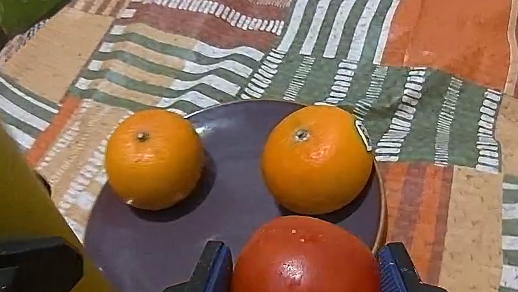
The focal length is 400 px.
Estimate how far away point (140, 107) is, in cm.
34.1
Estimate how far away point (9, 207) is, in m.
0.09
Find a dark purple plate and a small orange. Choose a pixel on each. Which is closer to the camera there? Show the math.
Dark purple plate: pixel (148, 251), depth ≈ 23.5 cm
Small orange: pixel (318, 159), depth ≈ 20.7 cm
Depths: 20.7 < 23.5
Closer: small orange
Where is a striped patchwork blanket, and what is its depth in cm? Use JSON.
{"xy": [439, 23], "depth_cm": 33.9}
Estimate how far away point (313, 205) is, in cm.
21.3
